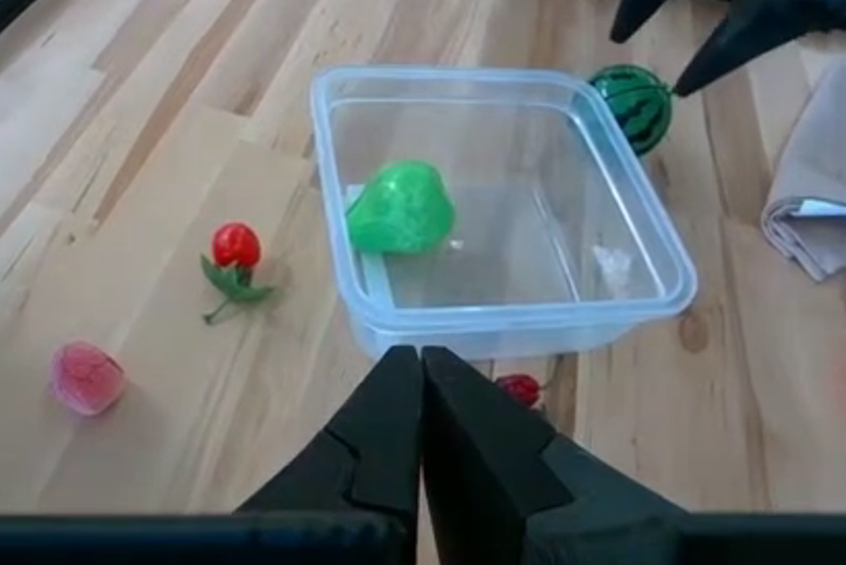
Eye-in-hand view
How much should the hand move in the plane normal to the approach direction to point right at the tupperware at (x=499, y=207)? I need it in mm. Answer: Move 69 mm right and 52 mm down.
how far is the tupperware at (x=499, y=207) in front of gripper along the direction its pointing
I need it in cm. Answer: The tupperware at (x=499, y=207): 30.4 cm.
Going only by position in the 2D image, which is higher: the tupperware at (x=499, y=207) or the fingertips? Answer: The tupperware at (x=499, y=207) is higher in the 2D image.
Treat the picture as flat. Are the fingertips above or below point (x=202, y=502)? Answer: The fingertips appear above point (x=202, y=502) in the picture.
